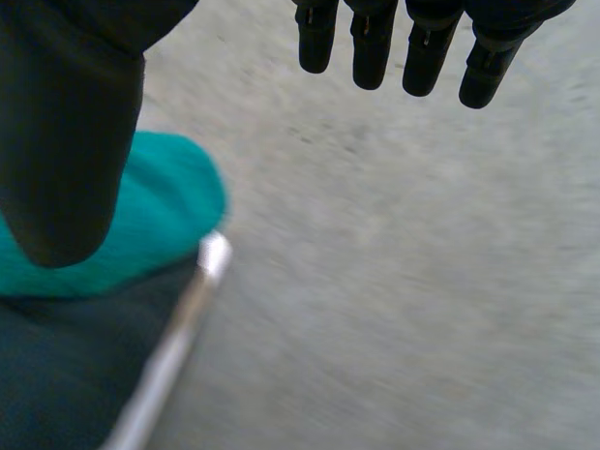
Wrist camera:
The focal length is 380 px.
Which of the spot at (339, 417) or the spot at (367, 231) is the shorter distance from the camera? Tell me briefly.
The spot at (367, 231), I think.

So how far away from us is the spot at (220, 238) in this picture? Tell me briefly.
Depth: 0.641 meters.

Say the depth of the spot at (248, 154). Tell me briefly.
Approximately 0.613 meters.

I need the actual distance from the spot at (367, 231) to the spot at (429, 123), not the on-screen one. Tell me briefly.
About 0.201 meters, straight-line.

Give me the direct distance from the spot at (339, 417) to the spot at (312, 263). Tell me briefly.
About 0.359 meters, straight-line.

Depth to the spot at (312, 263), please. Tell me briefly.
Estimated at 0.674 meters.

how far is the spot at (220, 238) from the spot at (432, 257) in real life
Tell me briefly.
Roughly 0.368 meters in a straight line.

